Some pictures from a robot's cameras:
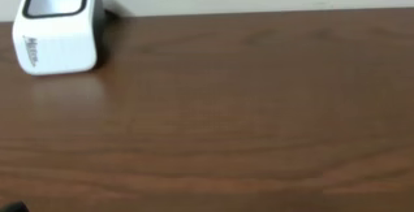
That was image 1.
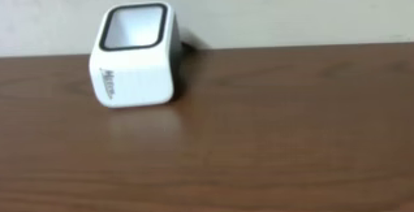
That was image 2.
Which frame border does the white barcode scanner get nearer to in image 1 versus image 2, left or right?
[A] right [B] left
B
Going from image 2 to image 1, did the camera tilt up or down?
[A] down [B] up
A
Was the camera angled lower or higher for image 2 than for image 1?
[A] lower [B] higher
B
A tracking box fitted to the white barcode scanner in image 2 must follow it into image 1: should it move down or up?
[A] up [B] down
A
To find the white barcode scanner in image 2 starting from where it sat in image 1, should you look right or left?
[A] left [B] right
B
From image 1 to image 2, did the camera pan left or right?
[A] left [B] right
A
